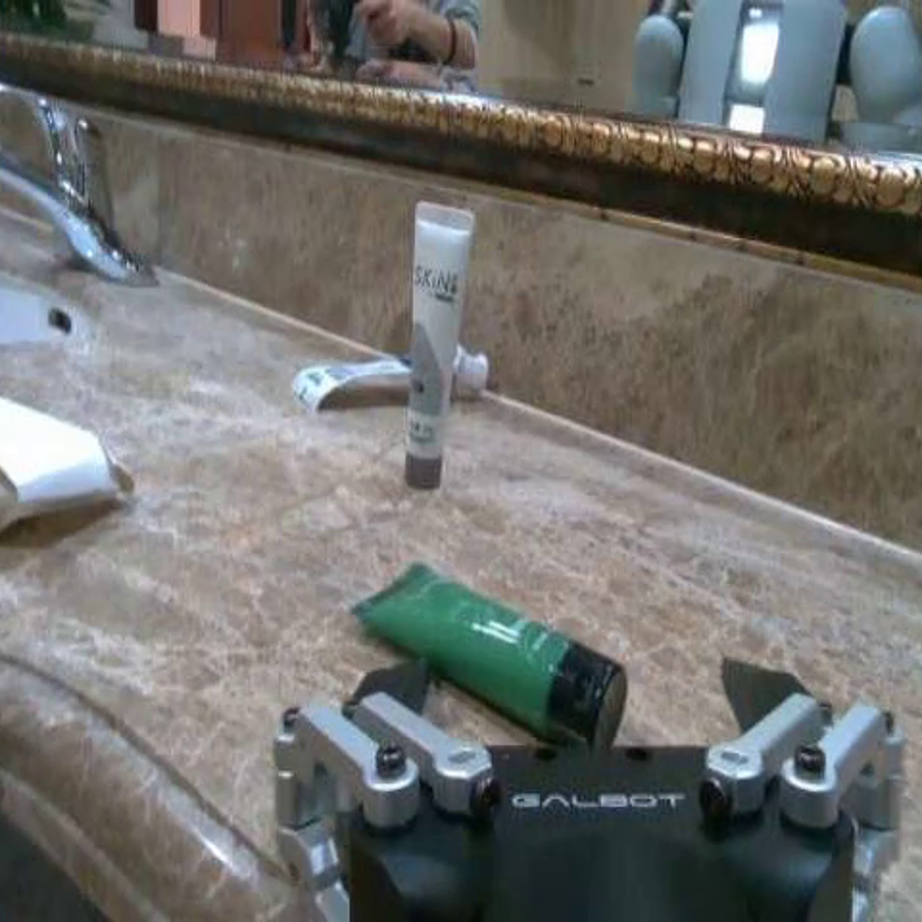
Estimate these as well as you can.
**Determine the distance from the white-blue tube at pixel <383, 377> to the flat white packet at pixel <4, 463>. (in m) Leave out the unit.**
0.253

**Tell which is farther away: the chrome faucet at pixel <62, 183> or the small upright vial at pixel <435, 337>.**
chrome faucet

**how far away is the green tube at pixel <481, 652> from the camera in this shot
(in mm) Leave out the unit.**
208

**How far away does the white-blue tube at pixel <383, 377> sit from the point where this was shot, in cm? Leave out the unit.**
46.2

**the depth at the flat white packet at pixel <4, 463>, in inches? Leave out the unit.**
8.9

